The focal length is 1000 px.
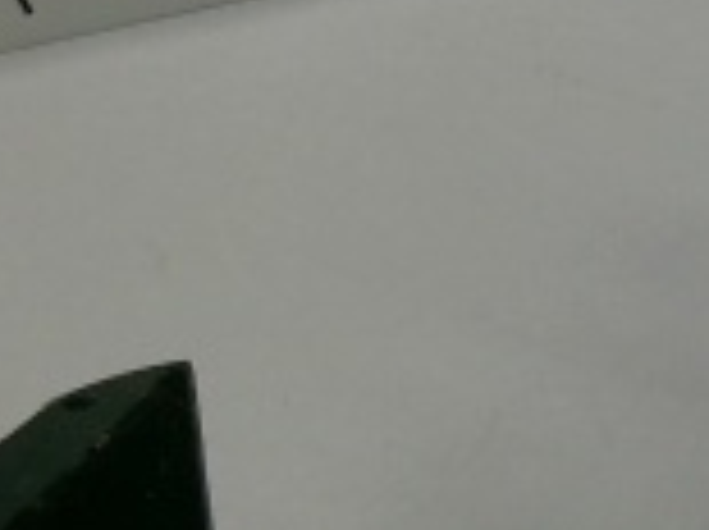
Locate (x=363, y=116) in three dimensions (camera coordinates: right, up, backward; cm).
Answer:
(0.3, 3.1, -21.8)

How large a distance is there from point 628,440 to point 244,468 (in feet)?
0.20

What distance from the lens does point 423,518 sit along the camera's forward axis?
14.8 centimetres

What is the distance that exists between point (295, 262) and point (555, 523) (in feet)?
0.25

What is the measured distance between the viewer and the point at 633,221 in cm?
17.7

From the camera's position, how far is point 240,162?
21.7 cm

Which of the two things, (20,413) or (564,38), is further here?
(564,38)

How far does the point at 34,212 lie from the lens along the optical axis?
0.22 meters

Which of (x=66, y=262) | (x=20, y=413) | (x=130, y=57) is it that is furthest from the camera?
(x=130, y=57)

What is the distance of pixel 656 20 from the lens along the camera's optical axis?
21.5cm

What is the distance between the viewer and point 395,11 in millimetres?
241

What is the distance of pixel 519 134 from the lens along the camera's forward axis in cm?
20.1

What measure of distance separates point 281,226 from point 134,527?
4.73 inches

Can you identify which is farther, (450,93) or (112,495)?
(450,93)

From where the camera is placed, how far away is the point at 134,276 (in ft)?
0.66

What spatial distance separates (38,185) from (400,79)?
0.08 metres

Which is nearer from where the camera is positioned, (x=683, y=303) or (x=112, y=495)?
(x=112, y=495)

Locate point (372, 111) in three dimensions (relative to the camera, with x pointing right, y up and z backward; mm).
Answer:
(5, 32, -218)

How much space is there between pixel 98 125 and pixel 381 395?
0.11 metres

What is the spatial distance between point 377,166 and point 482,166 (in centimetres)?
2.2

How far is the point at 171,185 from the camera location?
218 mm

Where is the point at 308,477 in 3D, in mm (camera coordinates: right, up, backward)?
(-7, -33, -159)

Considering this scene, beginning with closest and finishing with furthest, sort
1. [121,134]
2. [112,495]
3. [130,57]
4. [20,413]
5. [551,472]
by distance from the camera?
[112,495] < [551,472] < [20,413] < [121,134] < [130,57]
